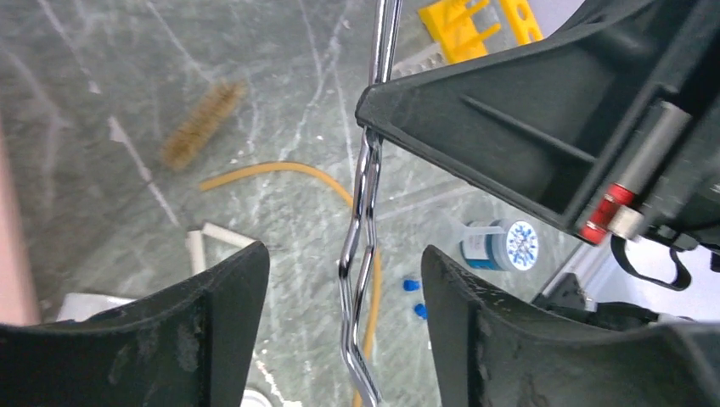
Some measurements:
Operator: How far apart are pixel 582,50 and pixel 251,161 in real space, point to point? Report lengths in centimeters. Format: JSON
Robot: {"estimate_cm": 28.5}
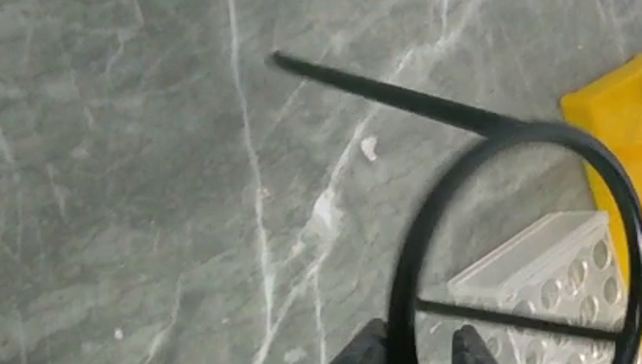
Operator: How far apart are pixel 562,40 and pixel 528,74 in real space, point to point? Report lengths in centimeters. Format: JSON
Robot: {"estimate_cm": 3.3}
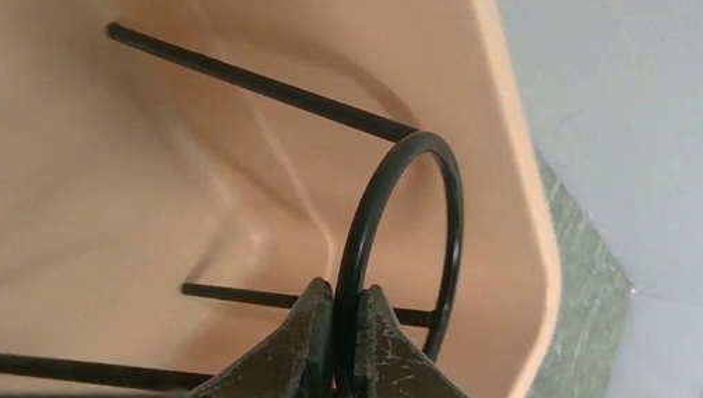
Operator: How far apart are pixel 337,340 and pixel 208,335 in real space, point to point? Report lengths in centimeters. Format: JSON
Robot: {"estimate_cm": 17.5}
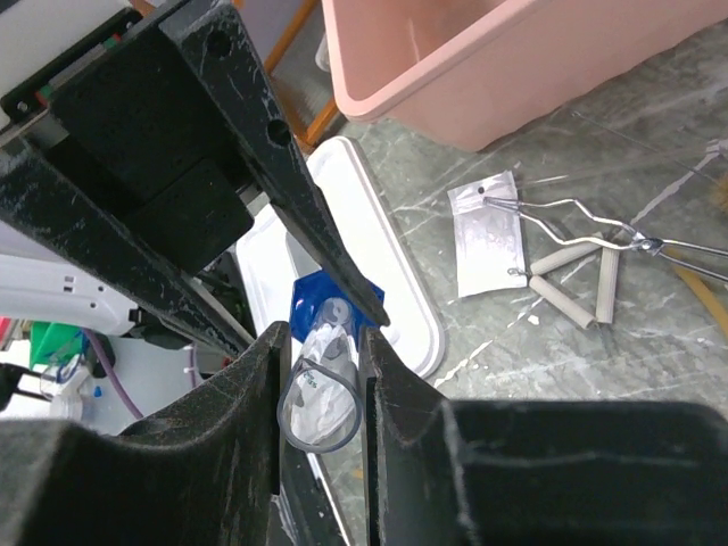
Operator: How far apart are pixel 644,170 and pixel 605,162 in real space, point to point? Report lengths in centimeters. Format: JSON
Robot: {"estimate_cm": 2.7}
